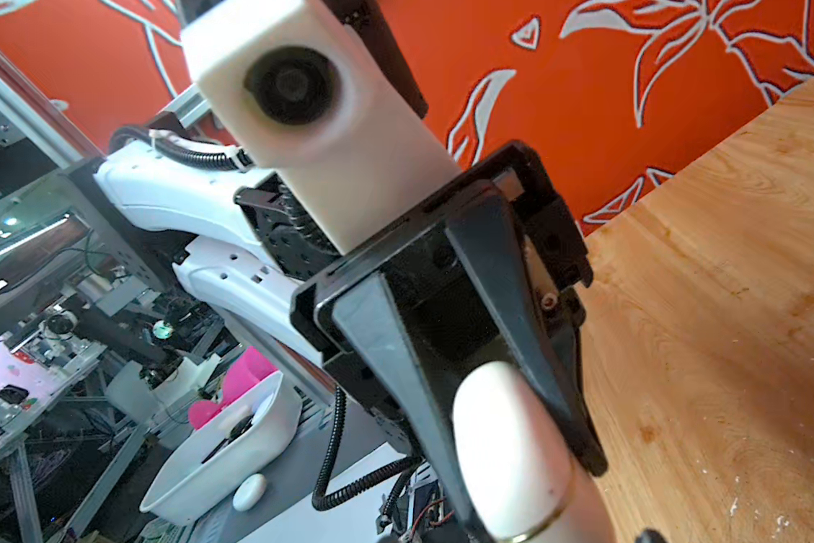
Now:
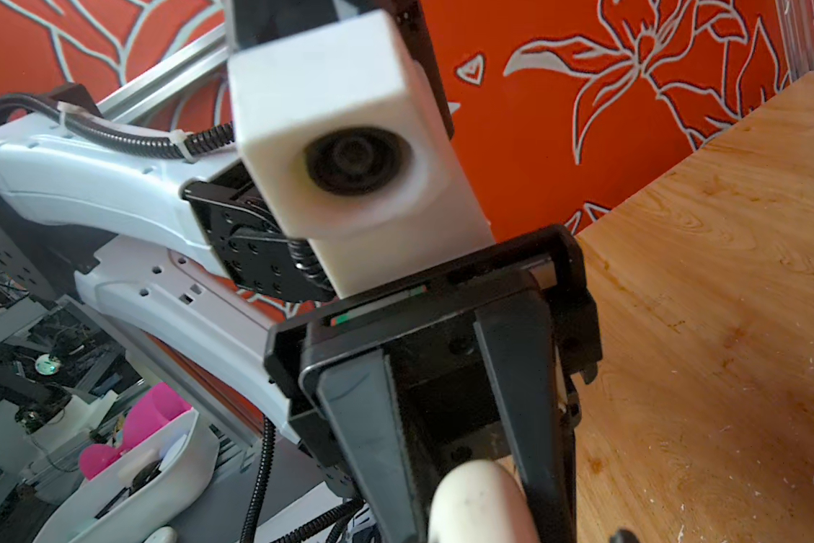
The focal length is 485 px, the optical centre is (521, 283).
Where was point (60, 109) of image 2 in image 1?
moved
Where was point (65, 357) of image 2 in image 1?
[177, 323]
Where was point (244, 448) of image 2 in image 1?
[322, 407]
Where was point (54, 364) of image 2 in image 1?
[168, 329]
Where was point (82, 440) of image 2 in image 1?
[192, 396]
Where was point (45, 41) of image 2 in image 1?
[141, 36]
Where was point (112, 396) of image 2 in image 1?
[216, 359]
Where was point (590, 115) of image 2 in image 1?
[652, 74]
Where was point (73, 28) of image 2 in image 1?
[163, 21]
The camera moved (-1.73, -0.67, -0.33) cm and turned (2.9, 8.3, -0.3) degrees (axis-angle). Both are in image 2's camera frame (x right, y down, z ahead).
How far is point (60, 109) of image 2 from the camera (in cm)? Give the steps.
Same point in image 1: it moved, so can't triangulate
Estimated depth ≈ 32.2 cm
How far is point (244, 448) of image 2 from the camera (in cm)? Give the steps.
Same point in image 1: (322, 407)
Lens distortion: small, but non-square pixels can throw off triangulation
Estimated depth ≈ 72.0 cm
